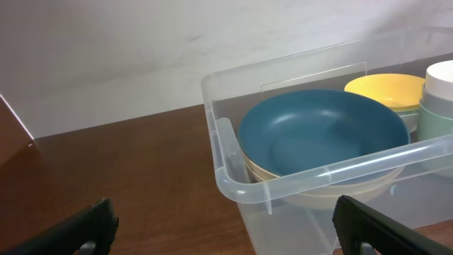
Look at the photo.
the container near <290, 227> observed depth - 25.9 cm
the white cup near <439, 71> approach depth from the gripper tips - 18.0 cm
the blue bowl near <310, 128> depth along approach from the fingertips - 26.4 cm
L/R of the white cup near <439, 71> w.r.t. gripper - right
horizontal and vertical fingertip correction for the container near <290, 227> - 7.2 cm to the right; 14.4 cm down
Up or down in image to aim the gripper at the white cup near <439, 71> - up
